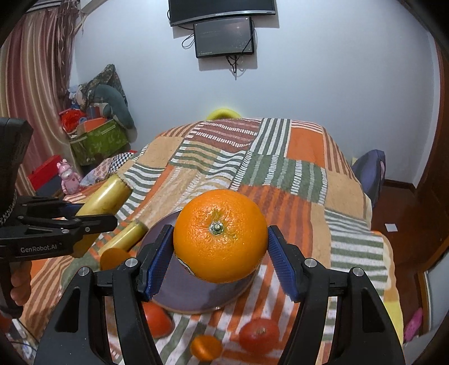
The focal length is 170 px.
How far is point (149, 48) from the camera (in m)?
0.985
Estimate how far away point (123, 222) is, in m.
0.332
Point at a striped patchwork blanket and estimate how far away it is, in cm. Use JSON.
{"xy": [280, 174], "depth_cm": 38.2}
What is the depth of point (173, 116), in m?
1.333
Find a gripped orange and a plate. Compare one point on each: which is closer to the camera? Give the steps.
Gripped orange: at (220, 235), depth ≈ 9.3 cm
Plate: at (207, 298), depth ≈ 18.8 cm
Comparison: 9.3 < 18.8
Closer: gripped orange
